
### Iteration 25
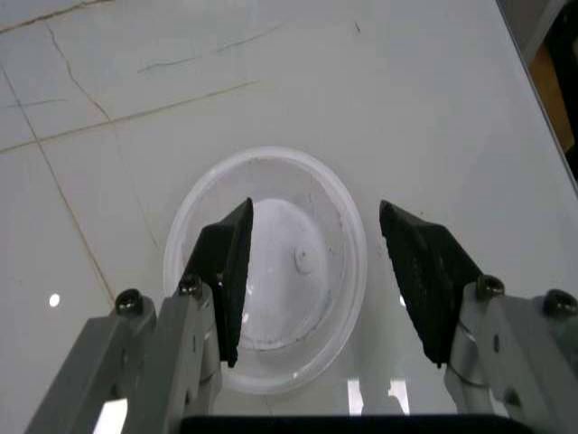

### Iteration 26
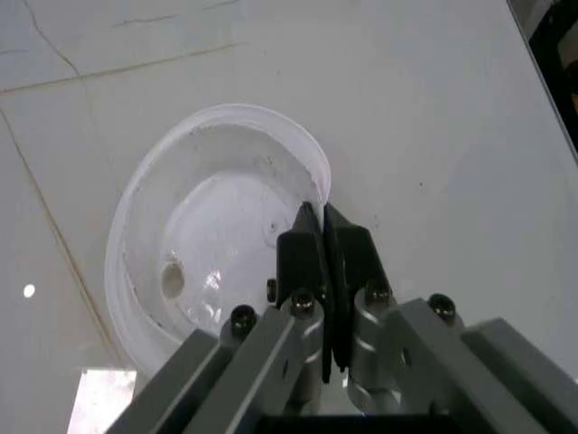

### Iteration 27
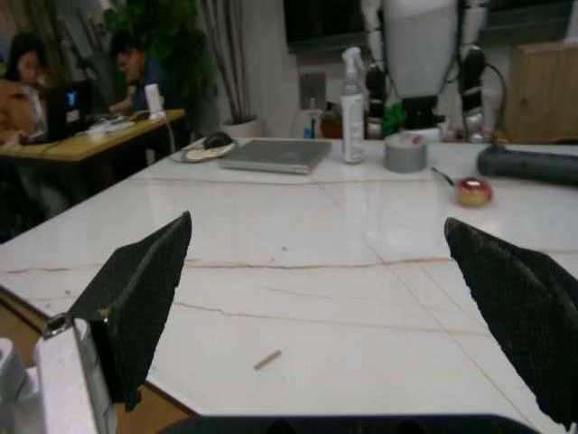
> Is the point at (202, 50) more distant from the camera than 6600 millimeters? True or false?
false
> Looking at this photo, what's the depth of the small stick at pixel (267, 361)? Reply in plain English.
It's 356 millimeters away.
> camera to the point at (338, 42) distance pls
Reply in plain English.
Approximately 2309 millimeters.
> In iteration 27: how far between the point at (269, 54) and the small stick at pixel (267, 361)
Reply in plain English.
Just about 2712 millimeters.
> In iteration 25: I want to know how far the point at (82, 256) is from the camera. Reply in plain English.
Roughly 168 millimeters from the viewpoint.
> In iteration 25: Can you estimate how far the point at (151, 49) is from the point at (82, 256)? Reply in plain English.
The distance is about 140 millimeters.
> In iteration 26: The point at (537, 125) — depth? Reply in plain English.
Roughly 168 millimeters.
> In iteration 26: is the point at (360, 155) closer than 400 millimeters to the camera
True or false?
true
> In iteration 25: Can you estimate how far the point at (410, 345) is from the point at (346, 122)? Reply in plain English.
Approximately 111 millimeters.
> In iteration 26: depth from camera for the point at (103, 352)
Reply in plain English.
Its depth is about 122 millimeters.
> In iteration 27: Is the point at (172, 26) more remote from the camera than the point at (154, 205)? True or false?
true
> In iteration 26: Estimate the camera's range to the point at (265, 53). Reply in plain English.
Its depth is about 191 millimeters.
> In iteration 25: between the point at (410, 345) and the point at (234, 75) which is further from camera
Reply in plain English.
Looks like the point at (234, 75).
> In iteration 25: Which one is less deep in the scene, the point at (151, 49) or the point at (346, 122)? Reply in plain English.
The point at (346, 122) is nearer.
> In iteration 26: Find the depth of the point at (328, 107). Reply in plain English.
That's 173 millimeters.
